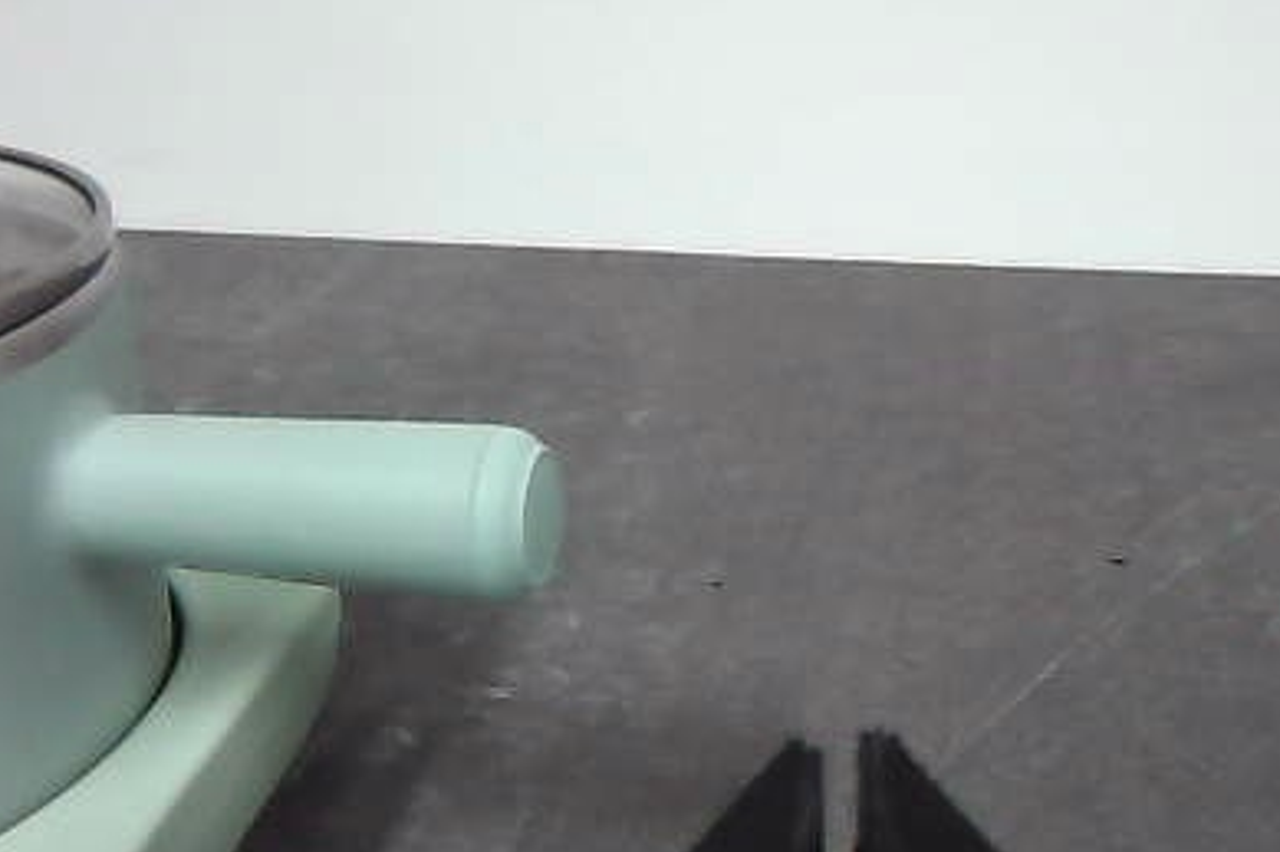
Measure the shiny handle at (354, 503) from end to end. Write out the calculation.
Physical size: about 8.5 cm
Endpoints: (53, 488), (559, 514)
Size in pixels = sqrt((559 - 53)^2 + (514 - 488)^2) = 507 px
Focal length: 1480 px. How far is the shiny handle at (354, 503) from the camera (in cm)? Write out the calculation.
Distance = focal length * physical size / size in pixels = 1480 * 8.5 / 507 = 24.8 cm
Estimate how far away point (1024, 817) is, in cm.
35.7
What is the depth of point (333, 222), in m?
0.738
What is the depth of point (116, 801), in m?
0.270
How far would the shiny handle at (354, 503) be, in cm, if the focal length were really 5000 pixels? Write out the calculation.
Distance = focal length * physical size / size in pixels = 5000 * 8.5 / 507 = 83.8 cm
